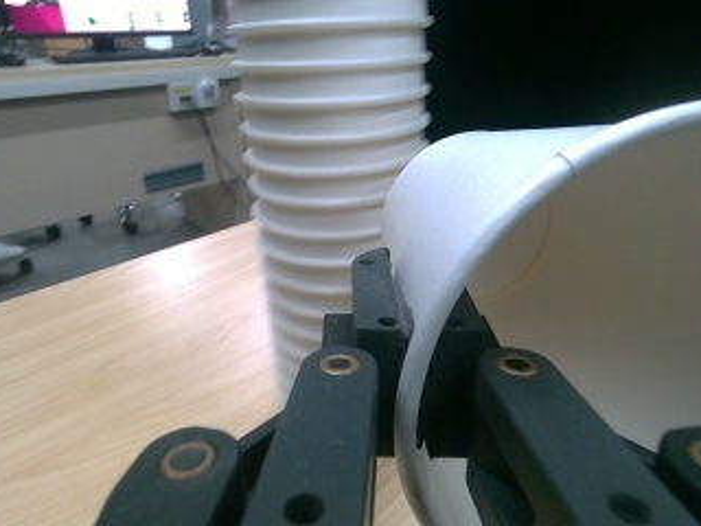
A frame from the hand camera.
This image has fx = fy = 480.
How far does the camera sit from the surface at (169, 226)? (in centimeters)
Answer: Its depth is about 211.3 cm.
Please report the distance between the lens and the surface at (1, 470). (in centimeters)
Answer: 26.9 cm, roughly.
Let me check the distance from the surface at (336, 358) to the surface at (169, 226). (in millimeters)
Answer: 2196 mm
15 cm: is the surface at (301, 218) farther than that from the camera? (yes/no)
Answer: yes
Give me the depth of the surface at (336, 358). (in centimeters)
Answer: Its depth is about 7.6 cm.
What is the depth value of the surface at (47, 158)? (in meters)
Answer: Estimated at 1.314 m.
